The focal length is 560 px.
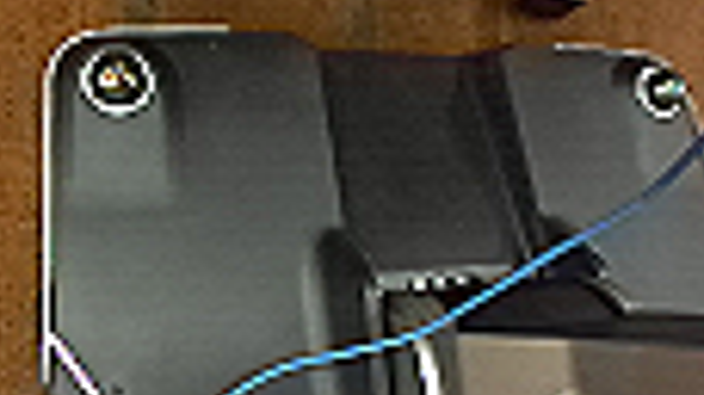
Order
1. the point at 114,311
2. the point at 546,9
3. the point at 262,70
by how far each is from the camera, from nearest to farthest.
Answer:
1. the point at 114,311
2. the point at 262,70
3. the point at 546,9

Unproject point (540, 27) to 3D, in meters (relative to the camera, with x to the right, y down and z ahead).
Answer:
(0.308, -0.282, 0.977)

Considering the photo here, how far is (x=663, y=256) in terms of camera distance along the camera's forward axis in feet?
1.852

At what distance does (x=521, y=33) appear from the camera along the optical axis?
95.8 centimetres

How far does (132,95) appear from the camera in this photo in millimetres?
430

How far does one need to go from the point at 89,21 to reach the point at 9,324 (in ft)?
1.292

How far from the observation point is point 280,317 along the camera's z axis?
41.2 cm

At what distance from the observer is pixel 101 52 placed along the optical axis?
1.408ft

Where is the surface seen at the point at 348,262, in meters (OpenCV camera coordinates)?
(-0.003, 0.050, 0.433)

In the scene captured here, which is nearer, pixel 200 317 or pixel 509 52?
pixel 200 317

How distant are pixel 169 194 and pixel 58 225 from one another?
84 mm

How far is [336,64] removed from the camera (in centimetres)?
54.0

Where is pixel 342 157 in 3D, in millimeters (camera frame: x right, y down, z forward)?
(-9, -36, 502)

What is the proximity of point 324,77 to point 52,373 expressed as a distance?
338 mm

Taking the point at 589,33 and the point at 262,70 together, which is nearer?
the point at 262,70

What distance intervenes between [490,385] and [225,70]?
31.6 centimetres

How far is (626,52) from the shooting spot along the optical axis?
24.70 inches

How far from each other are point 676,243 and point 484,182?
0.643 ft

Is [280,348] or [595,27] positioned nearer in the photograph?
[280,348]

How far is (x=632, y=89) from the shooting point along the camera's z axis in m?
0.616

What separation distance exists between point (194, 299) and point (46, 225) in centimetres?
12.2

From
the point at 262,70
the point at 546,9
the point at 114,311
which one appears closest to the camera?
the point at 114,311

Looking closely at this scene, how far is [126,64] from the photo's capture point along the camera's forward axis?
17.02 inches
